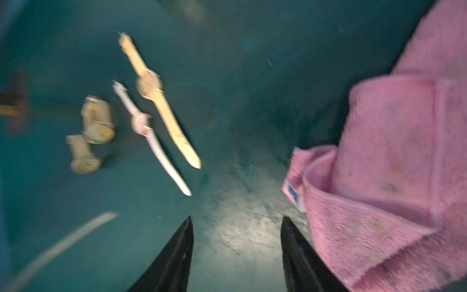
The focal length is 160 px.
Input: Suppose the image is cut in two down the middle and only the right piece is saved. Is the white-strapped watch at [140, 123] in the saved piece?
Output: no
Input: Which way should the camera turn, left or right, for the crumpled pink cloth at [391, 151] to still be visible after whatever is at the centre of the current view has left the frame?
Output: right
